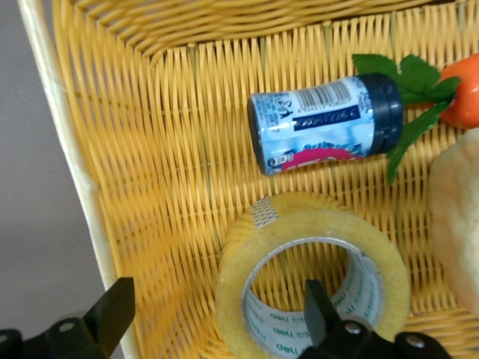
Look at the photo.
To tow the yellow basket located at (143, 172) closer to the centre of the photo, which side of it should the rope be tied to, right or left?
right
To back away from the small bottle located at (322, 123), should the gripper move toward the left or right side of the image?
left
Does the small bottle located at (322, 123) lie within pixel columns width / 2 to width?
yes
